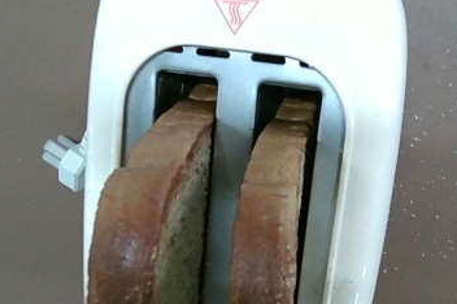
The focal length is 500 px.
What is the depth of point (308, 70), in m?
0.190
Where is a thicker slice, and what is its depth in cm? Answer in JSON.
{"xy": [149, 240], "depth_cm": 13.3}
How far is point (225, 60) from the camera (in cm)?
19.4
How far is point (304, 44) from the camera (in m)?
0.185
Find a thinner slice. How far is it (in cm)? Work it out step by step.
Pixel: (270, 213)
Edge pixels: (235, 217), (299, 223)
Size in the image = sqrt((299 - 235)^2 + (223 - 217)^2) = 64 px
True size ≈ 1.8 cm
Depth = focal length * true size / size in the image = 500 * 1.8 / 64 = 14.1 cm
